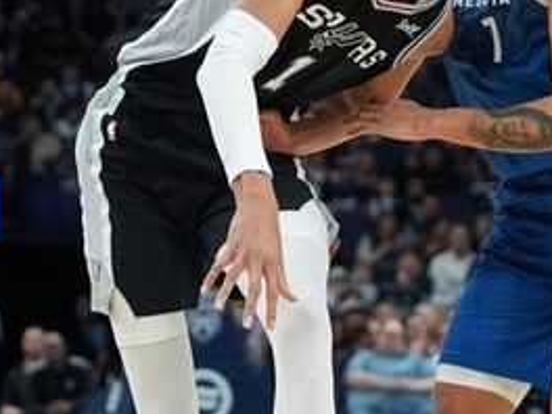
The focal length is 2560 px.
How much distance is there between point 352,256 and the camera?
66.9 feet

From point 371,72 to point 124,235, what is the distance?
707 millimetres

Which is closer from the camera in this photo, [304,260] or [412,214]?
[304,260]

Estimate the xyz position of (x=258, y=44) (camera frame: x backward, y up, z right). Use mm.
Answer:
(-5447, 343, -37)

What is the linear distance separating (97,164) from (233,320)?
29.6 feet

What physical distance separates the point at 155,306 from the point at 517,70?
3.31 ft

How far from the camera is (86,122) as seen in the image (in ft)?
20.4

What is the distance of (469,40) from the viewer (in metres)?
5.97

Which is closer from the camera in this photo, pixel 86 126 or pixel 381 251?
pixel 86 126

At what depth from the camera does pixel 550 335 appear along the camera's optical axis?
5.93m

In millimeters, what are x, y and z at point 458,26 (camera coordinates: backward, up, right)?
(-5947, 421, 425)

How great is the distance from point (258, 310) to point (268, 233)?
6.5 inches

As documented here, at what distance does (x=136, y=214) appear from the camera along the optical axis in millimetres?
6023

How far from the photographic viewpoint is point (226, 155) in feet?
17.5

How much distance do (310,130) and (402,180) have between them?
1649 cm

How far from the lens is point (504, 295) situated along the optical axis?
19.6ft

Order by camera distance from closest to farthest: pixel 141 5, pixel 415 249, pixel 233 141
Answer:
pixel 233 141
pixel 415 249
pixel 141 5

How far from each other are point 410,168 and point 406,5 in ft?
54.4

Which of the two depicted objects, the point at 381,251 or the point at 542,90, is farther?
the point at 381,251

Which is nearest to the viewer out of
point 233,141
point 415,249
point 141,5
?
point 233,141

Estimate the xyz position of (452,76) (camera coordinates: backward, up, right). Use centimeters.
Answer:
(-611, 31, 42)

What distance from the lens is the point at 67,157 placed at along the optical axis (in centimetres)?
2174

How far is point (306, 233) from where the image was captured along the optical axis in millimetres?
5689
